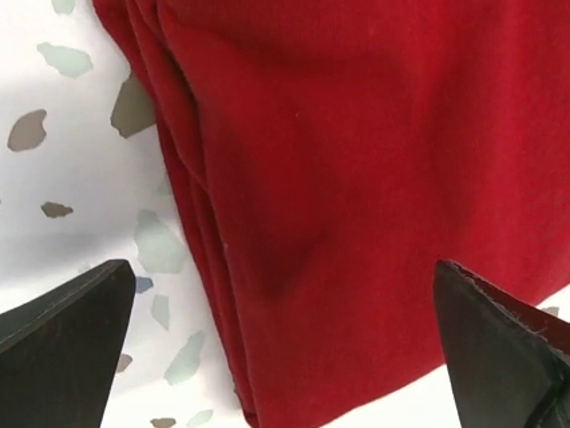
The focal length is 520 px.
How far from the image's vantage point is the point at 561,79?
18.7 cm

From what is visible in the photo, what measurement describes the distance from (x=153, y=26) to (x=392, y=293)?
118mm

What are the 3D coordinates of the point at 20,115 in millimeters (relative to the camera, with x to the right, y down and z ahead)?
(-75, -28, 150)

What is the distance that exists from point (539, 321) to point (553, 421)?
0.022 meters

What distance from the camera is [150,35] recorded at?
136mm

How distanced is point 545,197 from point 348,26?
0.119m

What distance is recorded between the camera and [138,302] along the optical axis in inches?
7.36

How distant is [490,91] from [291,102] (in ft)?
0.242

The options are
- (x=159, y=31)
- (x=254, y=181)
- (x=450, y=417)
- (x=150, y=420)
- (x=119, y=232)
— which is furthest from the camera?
(x=450, y=417)

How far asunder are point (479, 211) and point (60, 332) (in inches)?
5.61

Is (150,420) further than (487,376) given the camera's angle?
Yes

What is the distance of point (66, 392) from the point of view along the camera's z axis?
0.362 ft

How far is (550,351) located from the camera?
0.082 meters

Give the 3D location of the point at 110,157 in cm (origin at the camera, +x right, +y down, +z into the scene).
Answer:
(-5.5, -1.8, 16.5)

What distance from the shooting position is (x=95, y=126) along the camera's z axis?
16.0 cm

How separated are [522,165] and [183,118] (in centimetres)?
12.9

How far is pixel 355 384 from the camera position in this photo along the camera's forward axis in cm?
19.8

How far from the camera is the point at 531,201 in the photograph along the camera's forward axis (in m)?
0.203

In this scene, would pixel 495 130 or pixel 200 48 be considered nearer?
pixel 200 48

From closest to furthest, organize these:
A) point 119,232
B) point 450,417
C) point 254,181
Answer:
point 254,181 < point 119,232 < point 450,417

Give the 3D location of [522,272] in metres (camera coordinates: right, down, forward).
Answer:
(0.099, 0.024, 0.214)

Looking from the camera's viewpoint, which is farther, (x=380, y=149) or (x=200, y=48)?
(x=380, y=149)

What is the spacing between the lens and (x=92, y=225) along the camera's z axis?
170mm
